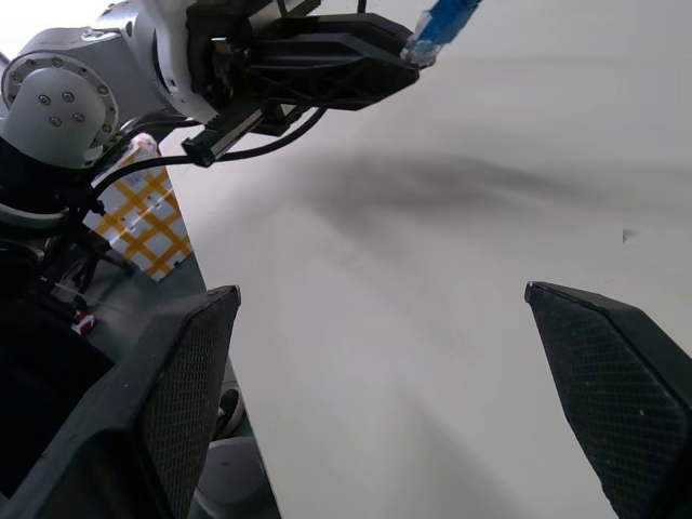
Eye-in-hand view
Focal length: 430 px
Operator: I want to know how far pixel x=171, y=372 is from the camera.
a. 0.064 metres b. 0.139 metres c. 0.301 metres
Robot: a. 0.064 metres
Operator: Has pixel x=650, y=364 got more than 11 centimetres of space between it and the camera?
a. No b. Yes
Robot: a. No
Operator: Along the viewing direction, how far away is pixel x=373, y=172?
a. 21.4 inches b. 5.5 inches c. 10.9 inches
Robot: c. 10.9 inches
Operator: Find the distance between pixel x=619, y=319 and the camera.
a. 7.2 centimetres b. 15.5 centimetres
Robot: a. 7.2 centimetres
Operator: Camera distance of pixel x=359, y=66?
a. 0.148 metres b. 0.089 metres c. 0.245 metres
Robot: a. 0.148 metres
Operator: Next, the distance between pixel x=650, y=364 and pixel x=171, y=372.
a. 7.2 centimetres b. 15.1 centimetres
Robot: a. 7.2 centimetres
